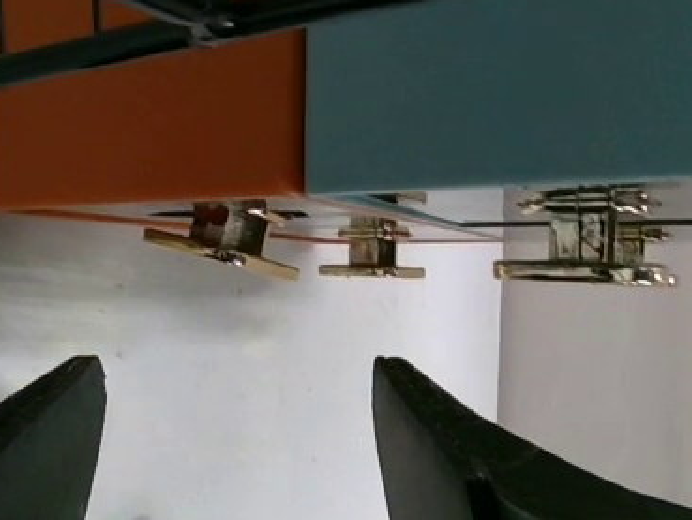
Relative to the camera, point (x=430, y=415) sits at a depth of 0.107 m.
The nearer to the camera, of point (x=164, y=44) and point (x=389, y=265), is point (x=164, y=44).
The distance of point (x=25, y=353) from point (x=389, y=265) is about 0.110 m.
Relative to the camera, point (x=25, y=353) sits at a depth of 0.158 m.
